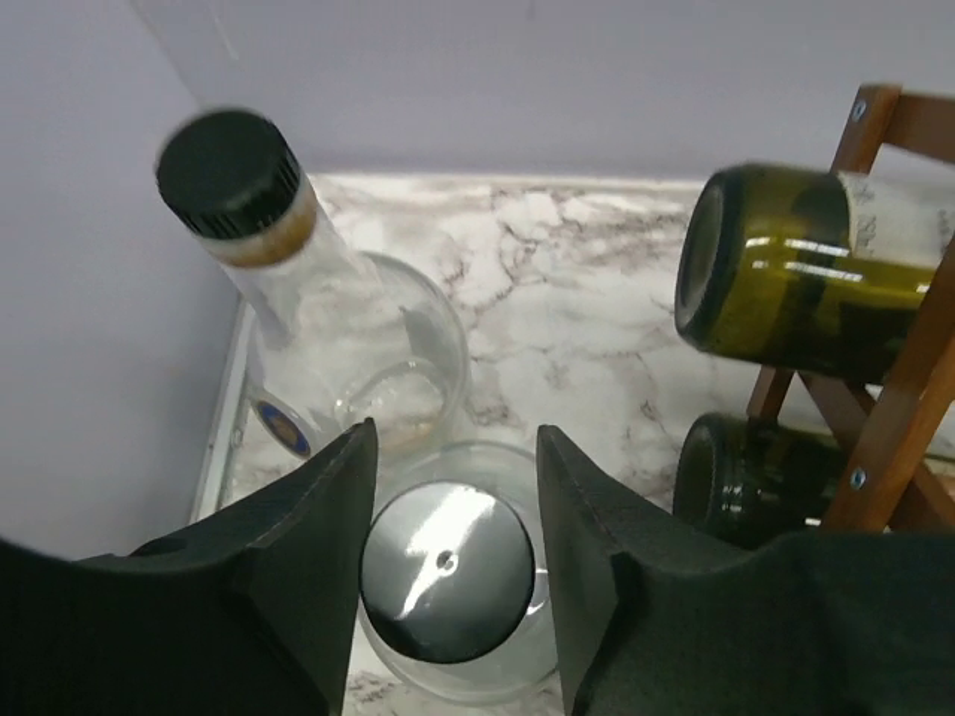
Placing cropped thumbnails of the black cap at (x=227, y=167) and the labelled bottle at (x=808, y=267) side by side in their original left-to-right order, which would be at the right end, the labelled bottle at (x=808, y=267) or the black cap at (x=227, y=167)?
the labelled bottle
First claim: the black cap at (x=227, y=167) is nearer the camera than the labelled bottle at (x=808, y=267). Second claim: the labelled bottle at (x=808, y=267) is nearer the camera than the black cap at (x=227, y=167). Which is false, the second claim or the first claim?
the second claim
Is the pixel column number of the black cap at (x=227, y=167) higher than that of the image's centre column?
no
At a constant speed, which of the black cap at (x=227, y=167) or the labelled bottle at (x=808, y=267) would the camera reach sooner if heading straight for it?
the black cap
